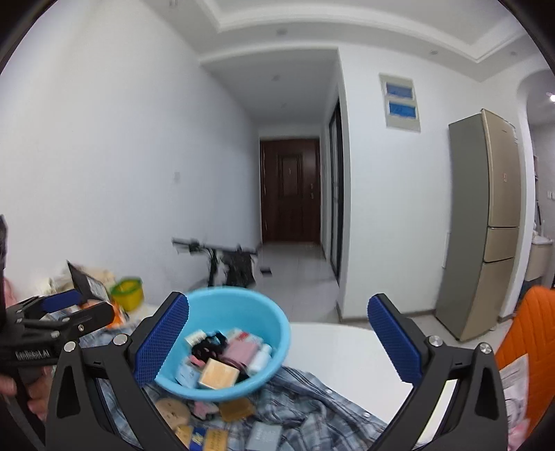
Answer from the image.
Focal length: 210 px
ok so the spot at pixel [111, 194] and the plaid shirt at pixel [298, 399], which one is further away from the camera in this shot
spot at pixel [111, 194]
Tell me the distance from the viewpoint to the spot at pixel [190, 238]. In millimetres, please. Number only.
1656
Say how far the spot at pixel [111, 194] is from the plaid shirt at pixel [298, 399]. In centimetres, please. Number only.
111.3
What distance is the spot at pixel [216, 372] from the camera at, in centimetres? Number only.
30.7
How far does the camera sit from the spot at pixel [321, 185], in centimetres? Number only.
405.8
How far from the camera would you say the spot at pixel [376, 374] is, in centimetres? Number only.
36.0
